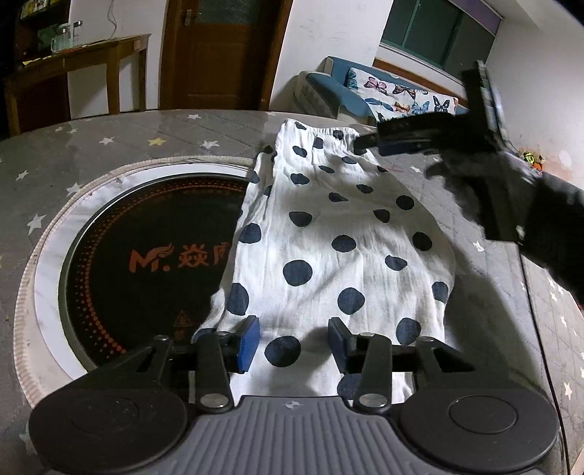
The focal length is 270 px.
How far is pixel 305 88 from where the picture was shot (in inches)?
64.32

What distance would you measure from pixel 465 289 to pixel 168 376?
27.0 cm

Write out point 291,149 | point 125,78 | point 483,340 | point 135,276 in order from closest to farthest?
point 135,276, point 483,340, point 291,149, point 125,78

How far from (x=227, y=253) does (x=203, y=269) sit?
2.4 centimetres

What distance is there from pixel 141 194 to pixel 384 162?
0.35m

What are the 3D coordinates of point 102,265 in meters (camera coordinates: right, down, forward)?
(-0.149, 0.007, 0.173)

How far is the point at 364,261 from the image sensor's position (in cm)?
20.8

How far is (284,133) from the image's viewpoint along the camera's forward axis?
327 mm

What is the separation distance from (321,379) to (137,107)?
7.445 ft

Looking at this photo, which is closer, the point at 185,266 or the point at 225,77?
the point at 185,266

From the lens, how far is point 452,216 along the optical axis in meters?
0.34

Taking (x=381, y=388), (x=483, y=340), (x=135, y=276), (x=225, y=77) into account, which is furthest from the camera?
(x=225, y=77)

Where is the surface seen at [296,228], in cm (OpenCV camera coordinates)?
(0.2, -2.4, 22.6)

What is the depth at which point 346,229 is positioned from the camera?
234 millimetres

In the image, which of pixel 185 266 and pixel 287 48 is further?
pixel 287 48

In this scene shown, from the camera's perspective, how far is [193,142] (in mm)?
317

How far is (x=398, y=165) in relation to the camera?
405 millimetres

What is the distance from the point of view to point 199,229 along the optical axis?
0.22 metres

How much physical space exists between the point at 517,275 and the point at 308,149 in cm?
34.1

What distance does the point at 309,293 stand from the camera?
180 millimetres

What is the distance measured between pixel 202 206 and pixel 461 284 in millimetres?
269

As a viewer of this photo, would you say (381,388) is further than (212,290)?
No

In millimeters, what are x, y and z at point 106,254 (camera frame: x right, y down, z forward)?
(-150, -2, 180)
